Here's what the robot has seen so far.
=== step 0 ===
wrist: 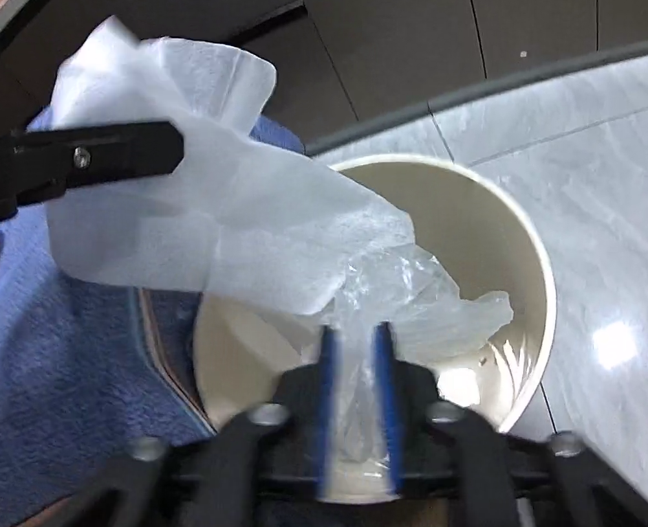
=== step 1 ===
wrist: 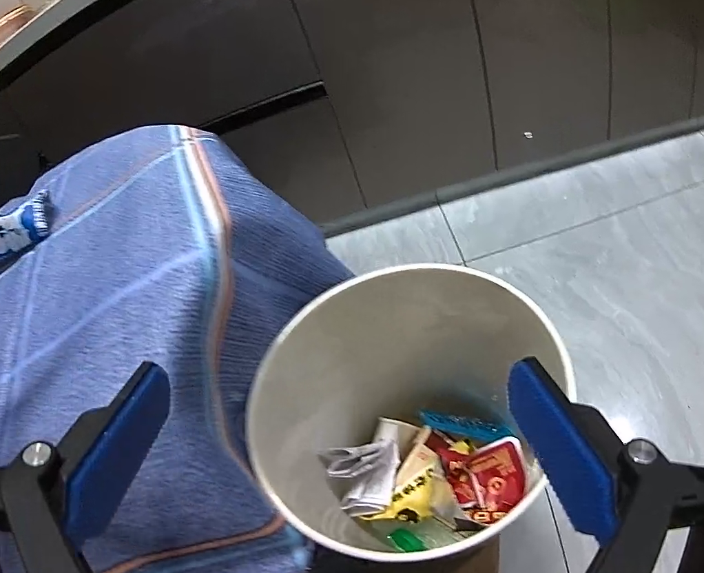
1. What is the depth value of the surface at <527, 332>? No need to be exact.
Roughly 254 millimetres.
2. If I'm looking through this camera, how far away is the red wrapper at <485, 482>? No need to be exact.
Roughly 303 millimetres.
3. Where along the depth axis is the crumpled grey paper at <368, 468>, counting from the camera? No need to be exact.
Roughly 337 millimetres.
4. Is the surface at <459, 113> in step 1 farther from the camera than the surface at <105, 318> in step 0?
Yes.
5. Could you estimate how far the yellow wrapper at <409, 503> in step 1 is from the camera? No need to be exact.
Roughly 327 millimetres.
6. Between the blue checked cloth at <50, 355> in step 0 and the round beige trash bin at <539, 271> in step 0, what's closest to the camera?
The blue checked cloth.
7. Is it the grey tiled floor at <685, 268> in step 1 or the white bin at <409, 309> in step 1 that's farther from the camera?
The grey tiled floor.
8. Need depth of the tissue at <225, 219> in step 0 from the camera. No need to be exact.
Roughly 144 millimetres.
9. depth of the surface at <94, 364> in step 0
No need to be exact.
Roughly 140 millimetres.
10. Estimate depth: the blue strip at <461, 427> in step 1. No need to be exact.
Roughly 362 millimetres.
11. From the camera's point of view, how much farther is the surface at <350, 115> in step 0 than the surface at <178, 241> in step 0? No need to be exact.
Roughly 777 millimetres.
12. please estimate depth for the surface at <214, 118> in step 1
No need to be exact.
Roughly 796 millimetres.
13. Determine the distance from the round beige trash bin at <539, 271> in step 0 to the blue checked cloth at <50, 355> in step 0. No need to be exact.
Roughly 214 millimetres.
